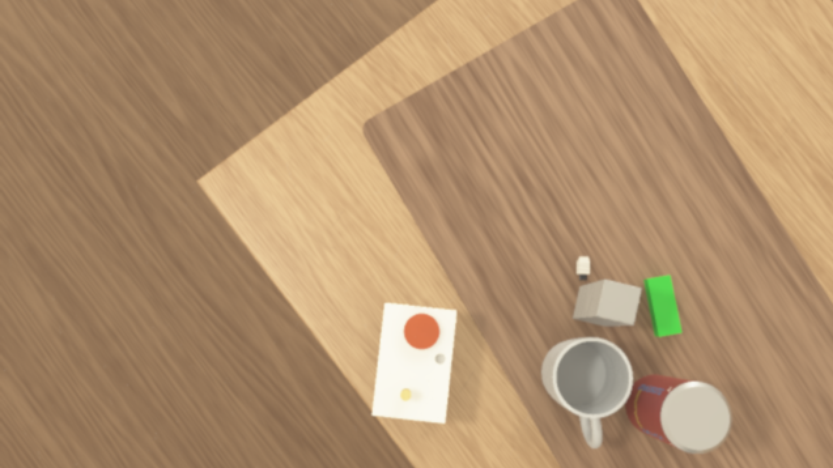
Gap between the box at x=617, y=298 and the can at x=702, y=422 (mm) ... 67mm
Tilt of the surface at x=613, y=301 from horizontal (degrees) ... 0°
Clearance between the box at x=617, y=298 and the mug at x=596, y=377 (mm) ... 19mm
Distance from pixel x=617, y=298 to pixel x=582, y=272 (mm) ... 103mm
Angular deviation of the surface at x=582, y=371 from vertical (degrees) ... 90°
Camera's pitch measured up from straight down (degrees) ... 8°
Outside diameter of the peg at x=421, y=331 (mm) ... 37mm
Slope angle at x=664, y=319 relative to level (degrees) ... 0°
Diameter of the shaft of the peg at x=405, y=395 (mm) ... 11mm
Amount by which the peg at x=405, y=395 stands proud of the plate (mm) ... 20mm
